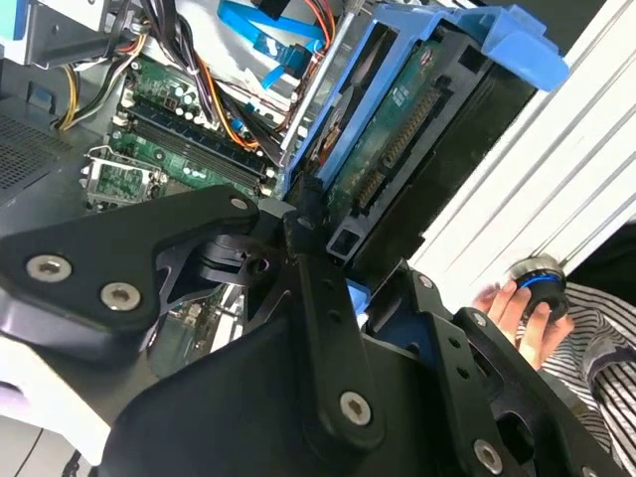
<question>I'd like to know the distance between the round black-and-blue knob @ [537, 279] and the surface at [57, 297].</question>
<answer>49.4 cm.</answer>
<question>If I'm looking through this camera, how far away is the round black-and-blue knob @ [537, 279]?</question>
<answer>45.5 cm.</answer>
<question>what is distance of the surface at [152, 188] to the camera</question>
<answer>41.2 cm.</answer>
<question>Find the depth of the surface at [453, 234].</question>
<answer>45.7 cm.</answer>
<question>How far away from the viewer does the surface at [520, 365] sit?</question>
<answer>10.6 cm.</answer>
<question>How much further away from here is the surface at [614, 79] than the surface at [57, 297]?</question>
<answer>30.1 cm.</answer>
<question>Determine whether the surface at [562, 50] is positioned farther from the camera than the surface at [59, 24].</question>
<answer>No.</answer>
